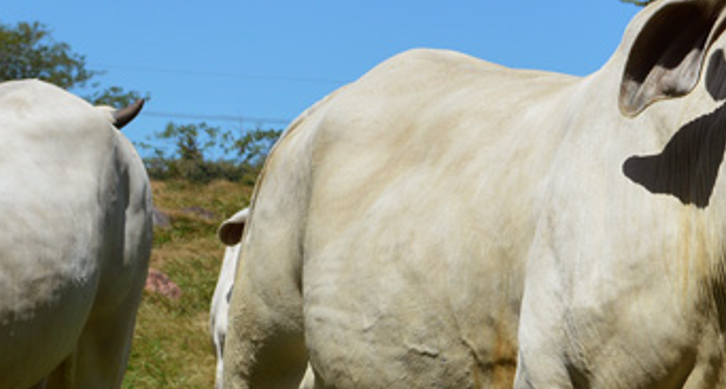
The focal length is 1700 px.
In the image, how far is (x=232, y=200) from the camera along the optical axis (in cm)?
2353

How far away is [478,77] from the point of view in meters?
4.70

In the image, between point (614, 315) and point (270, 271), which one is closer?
point (614, 315)

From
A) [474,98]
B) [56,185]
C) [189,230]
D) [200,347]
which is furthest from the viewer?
[189,230]

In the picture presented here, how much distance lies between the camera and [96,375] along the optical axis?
23.6 ft

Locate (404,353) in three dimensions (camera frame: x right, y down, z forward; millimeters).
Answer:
(98, 380, 4086)

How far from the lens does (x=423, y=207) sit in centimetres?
416

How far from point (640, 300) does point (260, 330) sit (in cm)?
156

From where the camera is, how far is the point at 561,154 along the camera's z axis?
12.5 ft

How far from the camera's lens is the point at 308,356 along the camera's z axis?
4.54 metres

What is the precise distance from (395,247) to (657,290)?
82 cm

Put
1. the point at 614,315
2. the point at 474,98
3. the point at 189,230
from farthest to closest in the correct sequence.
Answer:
the point at 189,230
the point at 474,98
the point at 614,315

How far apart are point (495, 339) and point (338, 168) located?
926 millimetres

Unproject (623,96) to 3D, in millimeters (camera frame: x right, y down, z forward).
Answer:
(545, -206, 3613)

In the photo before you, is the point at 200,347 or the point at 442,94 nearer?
the point at 442,94

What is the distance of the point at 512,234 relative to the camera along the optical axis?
3.84 m

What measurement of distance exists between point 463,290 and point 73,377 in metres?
3.58

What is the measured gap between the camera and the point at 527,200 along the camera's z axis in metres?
3.84

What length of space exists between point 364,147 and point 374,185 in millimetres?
210

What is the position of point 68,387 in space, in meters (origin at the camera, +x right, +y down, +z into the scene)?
(-1.25, 0.82, 7.15)

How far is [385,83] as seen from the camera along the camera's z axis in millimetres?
4827

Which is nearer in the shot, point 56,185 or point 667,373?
point 667,373

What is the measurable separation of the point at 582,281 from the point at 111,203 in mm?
3959
